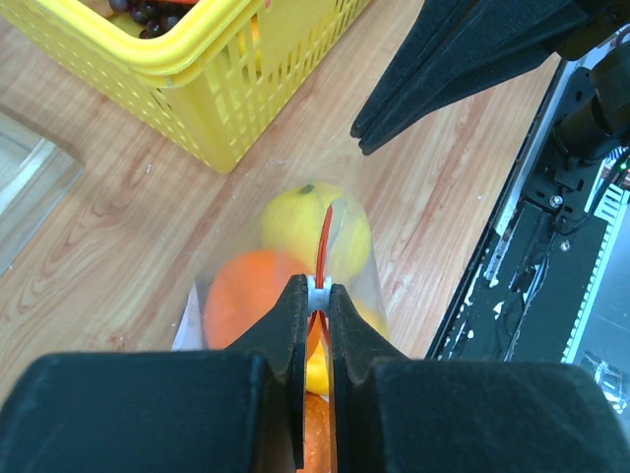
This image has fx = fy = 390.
what depth is the orange fruit seen at (x=241, y=295) at
I need it in inches. A rough figure will do. Leave out the unit. -> 9
Which is the far one, the surface at (x=474, y=274) or the surface at (x=23, y=171)? -> surface at (x=474, y=274)
What's the camera depth reading for the surface at (x=139, y=149) (inches)? A rough figure will do. Leave out the unit. -> 16
